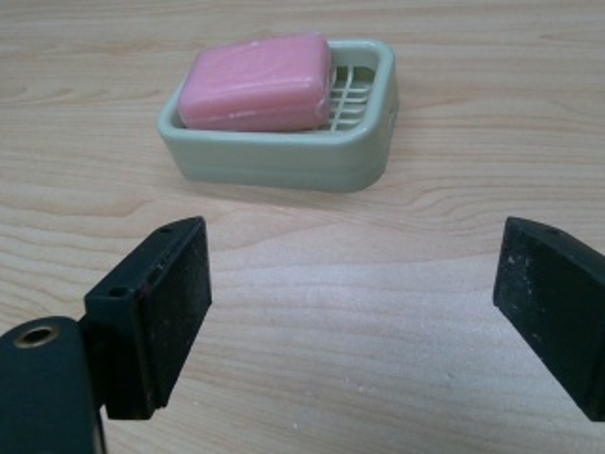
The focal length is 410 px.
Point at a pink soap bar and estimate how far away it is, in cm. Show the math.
Pixel: (256, 86)
Edges: (186, 82), (329, 82)
Size in the image = 329 - 186 = 143 px
True size: about 7.6 cm
Depth = focal length * true size / size in the image = 410 * 7.6 / 143 = 21.8 cm
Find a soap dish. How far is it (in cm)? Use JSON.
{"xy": [329, 157], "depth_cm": 19.3}
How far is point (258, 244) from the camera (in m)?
0.20
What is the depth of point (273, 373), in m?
0.16
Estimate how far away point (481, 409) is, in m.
0.14
